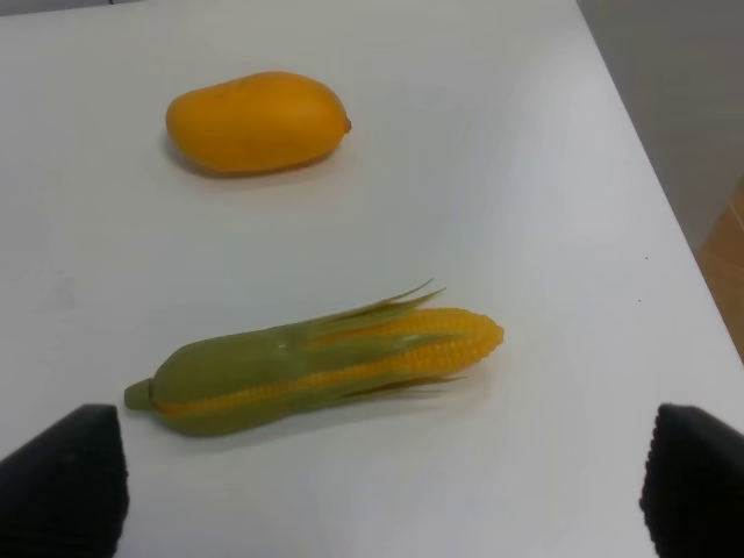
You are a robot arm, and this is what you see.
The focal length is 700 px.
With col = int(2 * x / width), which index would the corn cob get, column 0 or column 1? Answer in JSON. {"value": "column 0"}
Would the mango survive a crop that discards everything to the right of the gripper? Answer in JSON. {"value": "yes"}
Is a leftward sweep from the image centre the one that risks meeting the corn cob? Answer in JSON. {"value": "yes"}
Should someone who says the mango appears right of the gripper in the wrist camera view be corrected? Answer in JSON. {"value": "yes"}
